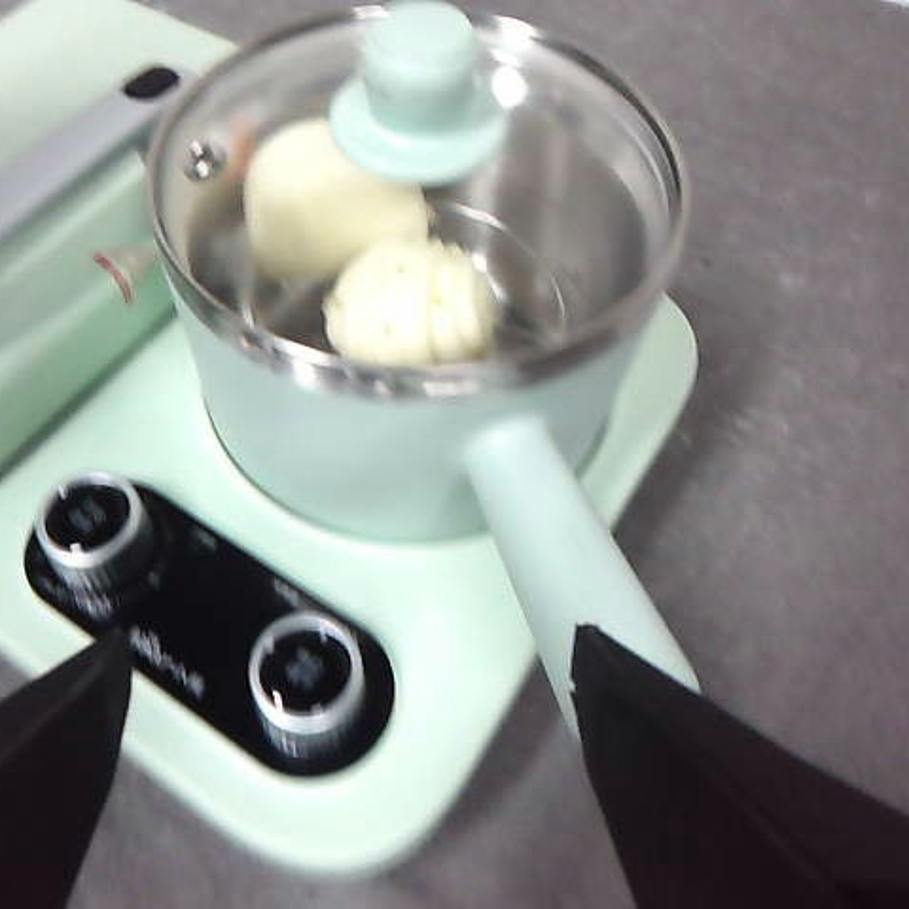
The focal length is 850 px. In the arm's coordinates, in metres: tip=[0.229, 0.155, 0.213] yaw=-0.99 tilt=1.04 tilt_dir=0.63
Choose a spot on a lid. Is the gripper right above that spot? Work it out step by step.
Lid: pixel (421, 95)
Spot straight below the gripper: (384, 880)
Gap right in the image ≈ 0.015 m
Gap up in the image ≈ 0.156 m
Image right, in the arm's axes = (cos(yaw), sin(yaw)) = (cos(-0.99), sin(-0.99)) = (0.549, -0.836)
Image up, in the arm's axes = (-sin(yaw), cos(yaw)) = (0.836, 0.549)
Move = gap right · image right + gap up · image up = 0.015 · (0.549, -0.836) + 0.156 · (0.836, 0.549) = (0.139, 0.073) m
Target = tip + move = (0.229, 0.155) + (0.139, 0.073) = (0.368, 0.228) m
Length of the move = √(0.139² + 0.073²) = 0.157 m
Lined up (within 0.02 m)? 0.157 ≥ 0.02, so no
